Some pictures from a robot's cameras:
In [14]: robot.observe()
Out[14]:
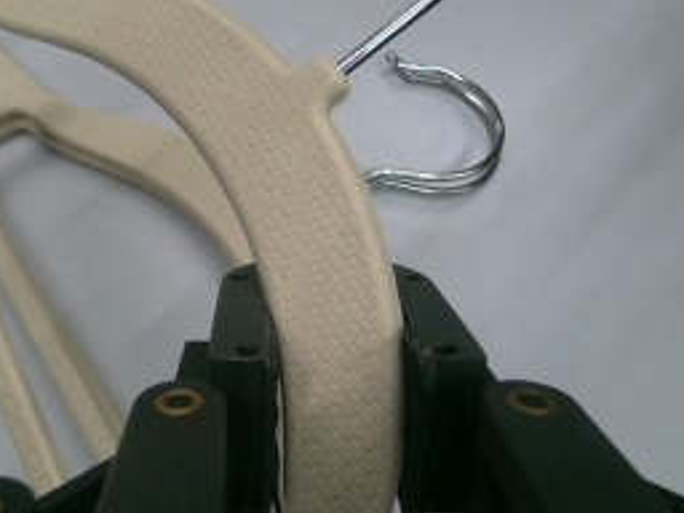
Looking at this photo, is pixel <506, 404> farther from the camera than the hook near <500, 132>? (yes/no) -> no
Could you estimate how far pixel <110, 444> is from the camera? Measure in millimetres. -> The camera is 126 mm from pixel <110, 444>.
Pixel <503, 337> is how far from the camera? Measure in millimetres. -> Looks like 165 mm.
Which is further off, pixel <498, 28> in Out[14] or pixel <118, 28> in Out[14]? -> Probably pixel <498, 28> in Out[14].
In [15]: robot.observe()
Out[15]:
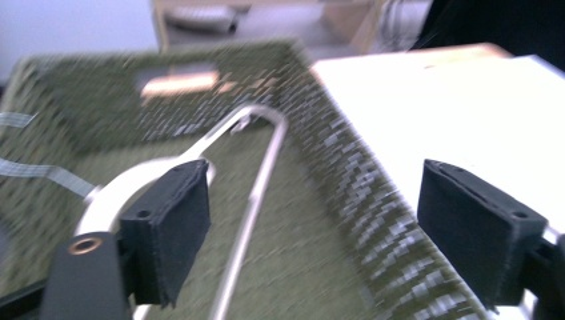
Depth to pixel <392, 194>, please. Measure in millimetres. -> The depth is 201 mm.
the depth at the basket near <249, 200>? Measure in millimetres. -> It's about 313 mm away.
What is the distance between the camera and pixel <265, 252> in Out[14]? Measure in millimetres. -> It's 81 mm away.
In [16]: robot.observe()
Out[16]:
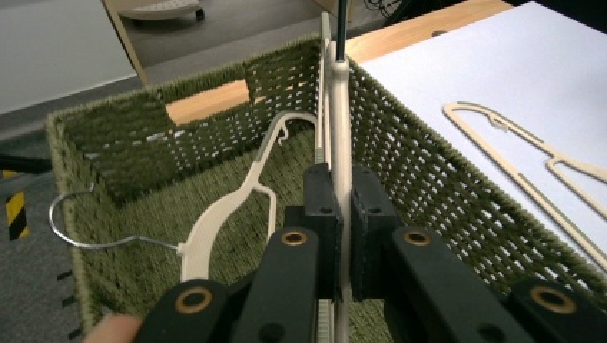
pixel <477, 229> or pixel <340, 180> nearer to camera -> Pixel <340, 180>, I think.
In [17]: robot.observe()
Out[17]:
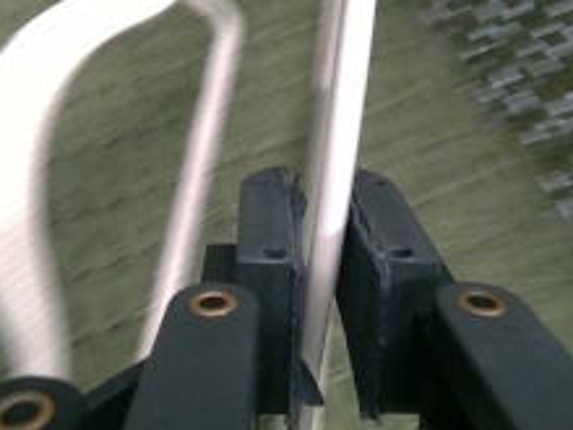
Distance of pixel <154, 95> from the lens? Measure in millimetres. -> It's 239 mm away.
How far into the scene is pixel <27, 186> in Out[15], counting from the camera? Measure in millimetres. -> That's 218 mm.
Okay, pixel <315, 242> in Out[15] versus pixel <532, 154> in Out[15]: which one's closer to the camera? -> Should be pixel <315, 242> in Out[15].
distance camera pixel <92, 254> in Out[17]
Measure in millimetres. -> It's 206 mm away.
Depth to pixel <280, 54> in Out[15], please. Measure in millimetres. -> The depth is 332 mm.
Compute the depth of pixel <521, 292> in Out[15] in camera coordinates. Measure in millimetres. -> 68 mm or so.
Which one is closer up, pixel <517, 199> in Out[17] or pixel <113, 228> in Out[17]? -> Should be pixel <113, 228> in Out[17].
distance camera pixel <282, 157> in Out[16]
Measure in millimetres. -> Pixel <282, 157> in Out[16] sits about 368 mm away.
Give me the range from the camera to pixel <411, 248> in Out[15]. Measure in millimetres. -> Roughly 193 mm.
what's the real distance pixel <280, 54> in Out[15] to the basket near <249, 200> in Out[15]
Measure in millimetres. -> Approximately 170 mm.
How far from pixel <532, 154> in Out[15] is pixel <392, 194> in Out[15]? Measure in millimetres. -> About 367 mm apart.
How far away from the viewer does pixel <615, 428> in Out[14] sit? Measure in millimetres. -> Approximately 160 mm.
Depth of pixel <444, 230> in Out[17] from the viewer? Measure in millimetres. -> Somewhere near 235 mm.
